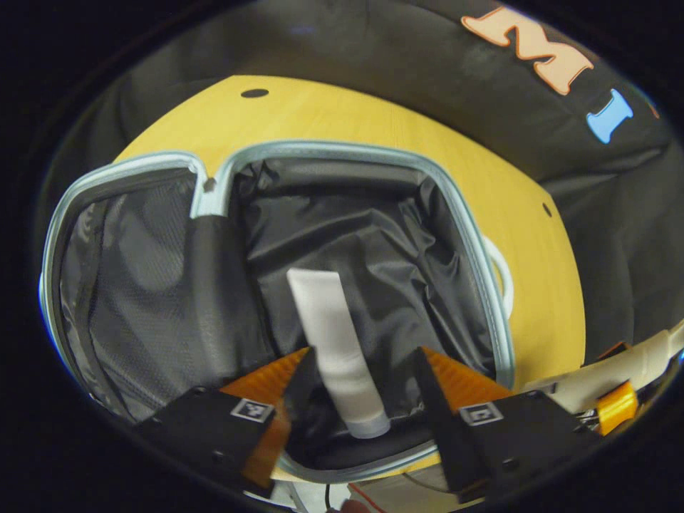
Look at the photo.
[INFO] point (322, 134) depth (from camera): 29.3 cm
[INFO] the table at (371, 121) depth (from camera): 34.9 cm
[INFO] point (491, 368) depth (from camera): 14.3 cm
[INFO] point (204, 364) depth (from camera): 9.9 cm
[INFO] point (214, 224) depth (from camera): 13.1 cm
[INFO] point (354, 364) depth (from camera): 14.5 cm
